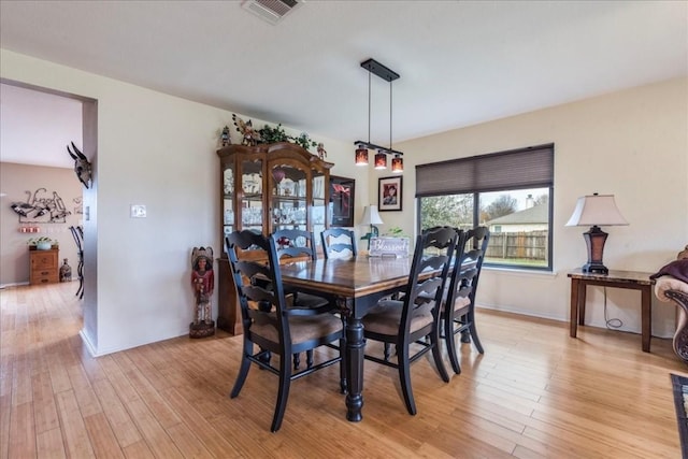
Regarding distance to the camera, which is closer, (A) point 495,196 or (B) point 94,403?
(B) point 94,403

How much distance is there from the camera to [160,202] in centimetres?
301

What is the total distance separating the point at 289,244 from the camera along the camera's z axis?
3.73 meters

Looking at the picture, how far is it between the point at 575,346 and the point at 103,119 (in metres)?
4.47

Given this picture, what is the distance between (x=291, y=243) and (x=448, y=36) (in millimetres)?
2574

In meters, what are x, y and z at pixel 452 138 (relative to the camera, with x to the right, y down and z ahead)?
(1.46, -1.24, 4.31)

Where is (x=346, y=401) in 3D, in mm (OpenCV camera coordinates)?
(15, 937, 1734)

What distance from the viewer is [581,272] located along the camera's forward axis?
3057 millimetres

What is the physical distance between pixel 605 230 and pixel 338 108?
3054 mm

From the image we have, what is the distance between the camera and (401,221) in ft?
16.2

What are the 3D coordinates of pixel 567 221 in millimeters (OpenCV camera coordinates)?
(2425, -82, 3461)

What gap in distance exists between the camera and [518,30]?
208 centimetres

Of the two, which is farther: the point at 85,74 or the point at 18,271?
the point at 18,271

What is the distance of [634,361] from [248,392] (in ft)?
9.40

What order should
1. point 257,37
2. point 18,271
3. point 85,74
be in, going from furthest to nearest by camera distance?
1. point 18,271
2. point 85,74
3. point 257,37

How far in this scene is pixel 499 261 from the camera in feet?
13.3

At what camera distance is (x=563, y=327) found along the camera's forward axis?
10.8ft

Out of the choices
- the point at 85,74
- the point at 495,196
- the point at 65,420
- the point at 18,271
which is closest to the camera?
the point at 65,420

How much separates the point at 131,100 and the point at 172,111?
13.3 inches

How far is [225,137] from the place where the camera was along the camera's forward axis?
331cm

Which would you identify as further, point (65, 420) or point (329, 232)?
point (329, 232)

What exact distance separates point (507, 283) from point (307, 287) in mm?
3084

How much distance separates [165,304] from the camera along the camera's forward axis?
306 cm
